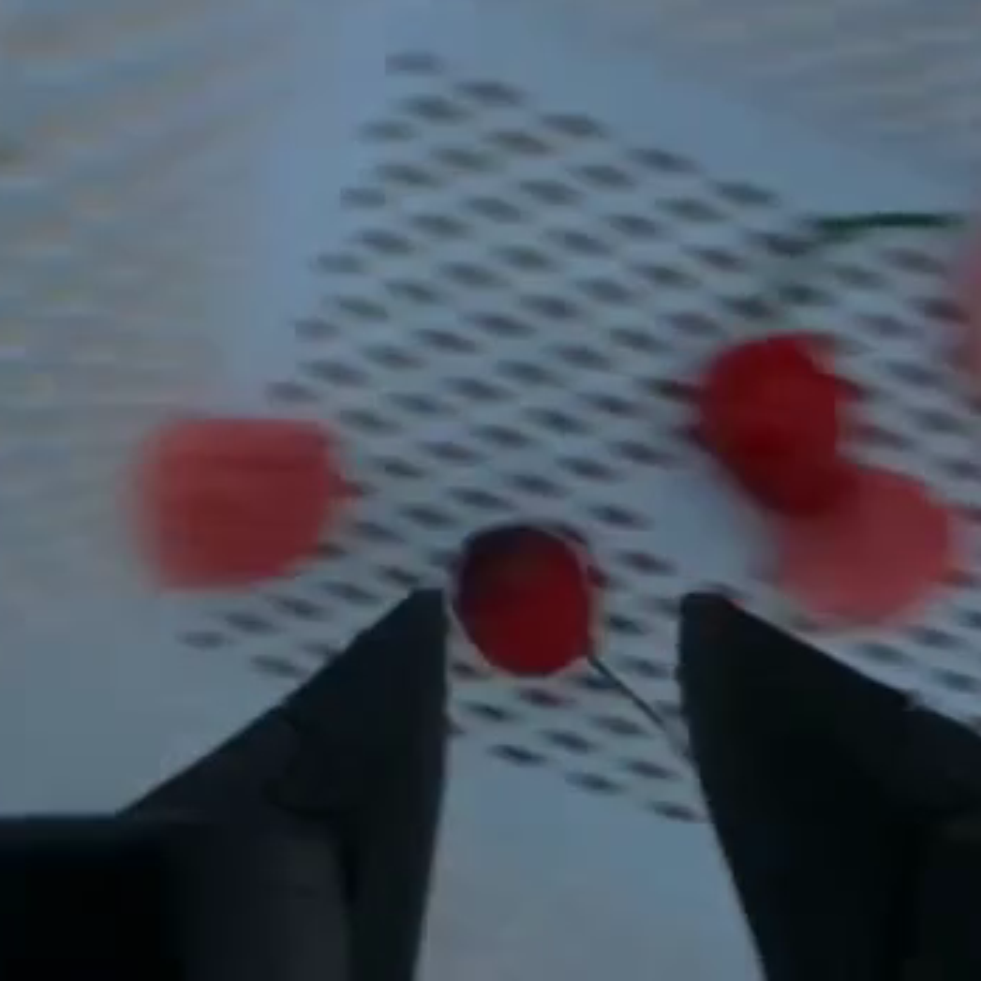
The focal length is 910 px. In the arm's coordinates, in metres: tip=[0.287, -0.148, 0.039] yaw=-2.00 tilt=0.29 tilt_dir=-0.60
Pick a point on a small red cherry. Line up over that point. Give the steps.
Small red cherry: at (527, 594)
Going straight down, the gripper lands at: (535, 592)
Gap right in the picture ≈ -0.001 m
Gap up in the picture ≈ 0.000 m
Picture right, in the arm's axes = (cos(yaw), sin(yaw)) = (cos(-2.00), sin(-2.00)) = (-0.416, -0.909)
Picture up, in the arm's axes = (-sin(yaw), cos(yaw)) = (0.909, -0.416)
Move = gap right · picture right + gap up · picture up = -0.001 · (-0.416, -0.909) + 0.000 · (0.909, -0.416) = (0.000, 0.001) m
New position = tip + move = (0.287, -0.148) + (0.000, 0.001) = (0.287, -0.147) m
Distance to move = √(0.000² + 0.001²) = 0.001 m
Lined up before moving (within 0.02 m)? 0.001 < 0.02, so yes
